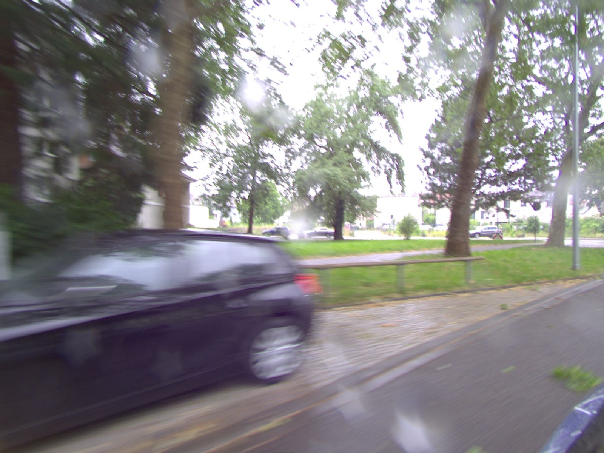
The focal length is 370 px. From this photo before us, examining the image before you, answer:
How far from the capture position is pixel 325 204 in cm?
3464

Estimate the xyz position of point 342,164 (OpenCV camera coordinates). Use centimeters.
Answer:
(345, -509, 3174)

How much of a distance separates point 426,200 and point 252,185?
17105mm

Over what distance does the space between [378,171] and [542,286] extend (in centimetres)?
3270

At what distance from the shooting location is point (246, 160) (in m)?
36.2

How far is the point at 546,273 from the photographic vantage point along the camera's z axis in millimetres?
9997

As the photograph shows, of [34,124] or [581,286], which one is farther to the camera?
[34,124]

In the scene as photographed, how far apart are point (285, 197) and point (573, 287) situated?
32101mm

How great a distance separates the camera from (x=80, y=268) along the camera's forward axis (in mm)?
2514

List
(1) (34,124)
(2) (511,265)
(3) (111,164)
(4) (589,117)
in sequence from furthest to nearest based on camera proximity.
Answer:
(4) (589,117)
(1) (34,124)
(2) (511,265)
(3) (111,164)

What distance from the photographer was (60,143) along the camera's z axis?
1394 centimetres

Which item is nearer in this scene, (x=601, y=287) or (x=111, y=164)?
(x=601, y=287)

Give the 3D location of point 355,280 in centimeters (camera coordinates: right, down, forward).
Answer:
(119, 117, 851)

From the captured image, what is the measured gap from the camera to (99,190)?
1163 centimetres

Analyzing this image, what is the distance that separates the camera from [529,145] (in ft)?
81.7

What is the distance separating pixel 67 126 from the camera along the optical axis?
1202 cm

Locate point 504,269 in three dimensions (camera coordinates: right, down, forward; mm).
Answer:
(5548, 1141, 10563)

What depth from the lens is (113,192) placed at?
11.7 m

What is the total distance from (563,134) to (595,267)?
13.4m

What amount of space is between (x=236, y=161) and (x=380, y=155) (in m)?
15.9

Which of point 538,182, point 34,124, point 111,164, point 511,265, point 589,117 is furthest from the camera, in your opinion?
point 538,182

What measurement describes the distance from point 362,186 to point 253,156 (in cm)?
1152

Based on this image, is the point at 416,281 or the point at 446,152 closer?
the point at 416,281
